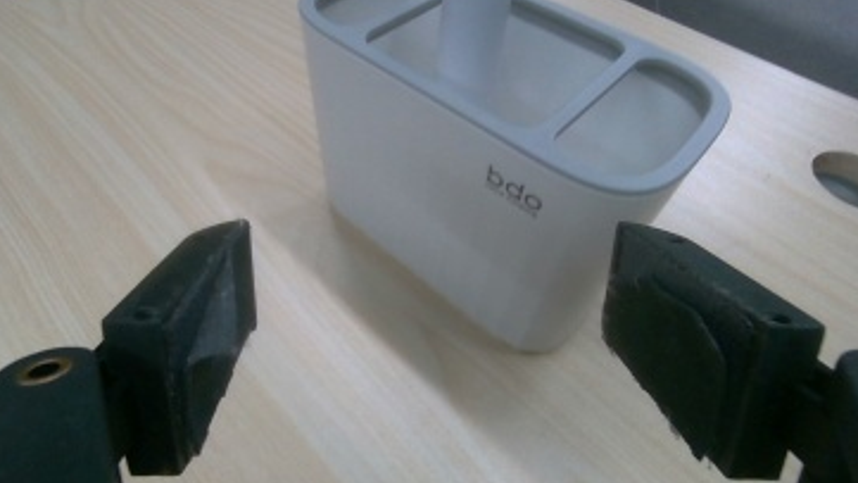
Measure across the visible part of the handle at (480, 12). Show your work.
Physical span ~ 2.2 cm
Edge pixels: (443, 7), (507, 16)
Span in pixels = sqrt((507 - 443)**2 + (16 - 7)**2) = 65 px
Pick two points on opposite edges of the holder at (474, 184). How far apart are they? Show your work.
Physical span ~ 12.7 cm
Edge pixels: (380, 243), (555, 2)
Span in pixels = sqrt((555 - 380)**2 + (243 - 2)**2) = 298 px
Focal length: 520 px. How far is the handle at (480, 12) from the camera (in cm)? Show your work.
Depth = focal length * physical span / span in pixels = 520 * 2.2 / 65 = 17.6 cm
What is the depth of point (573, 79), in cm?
20.5
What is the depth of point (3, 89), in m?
0.332
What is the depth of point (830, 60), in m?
1.357
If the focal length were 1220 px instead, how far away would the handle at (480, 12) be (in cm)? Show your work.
Depth = focal length * physical span / span in pixels = 1220 * 2.2 / 65 = 41.3 cm
